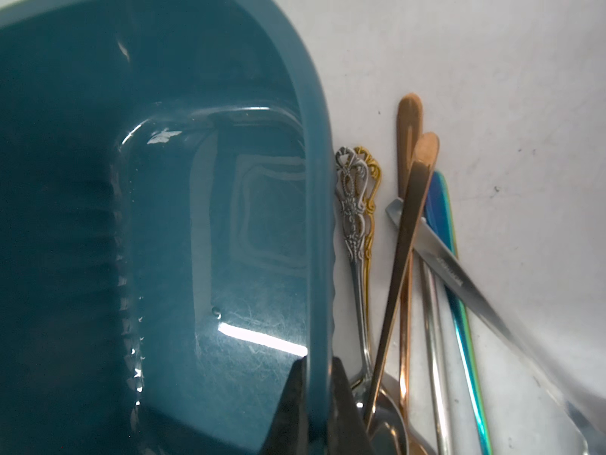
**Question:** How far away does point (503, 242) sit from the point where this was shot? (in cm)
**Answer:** Looks like 10.7 cm.

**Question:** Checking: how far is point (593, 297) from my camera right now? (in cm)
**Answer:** Around 9.6 cm.

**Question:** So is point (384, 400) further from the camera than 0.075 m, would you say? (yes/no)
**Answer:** yes

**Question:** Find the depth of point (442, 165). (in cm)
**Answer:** About 11.4 cm from the camera.

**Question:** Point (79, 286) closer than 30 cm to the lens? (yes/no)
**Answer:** yes

